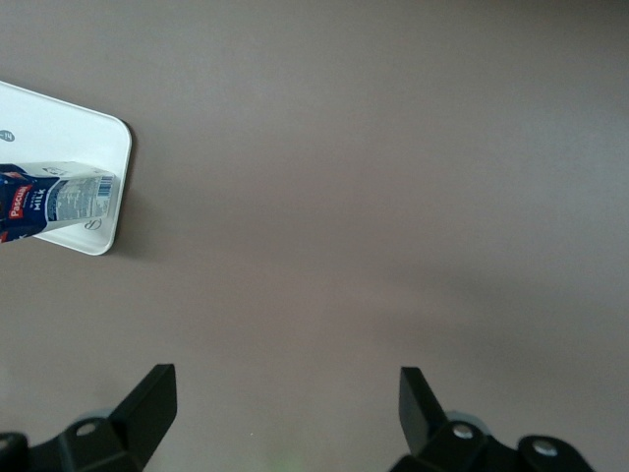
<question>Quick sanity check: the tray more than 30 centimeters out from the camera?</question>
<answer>Yep.</answer>
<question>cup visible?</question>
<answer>Nope.</answer>
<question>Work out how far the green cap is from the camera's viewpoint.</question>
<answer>No green cap visible.</answer>
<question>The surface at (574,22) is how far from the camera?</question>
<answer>48.2 centimeters.</answer>
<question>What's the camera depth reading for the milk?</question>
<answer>48.6 centimeters.</answer>
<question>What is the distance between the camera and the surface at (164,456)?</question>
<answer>67.7 centimeters.</answer>
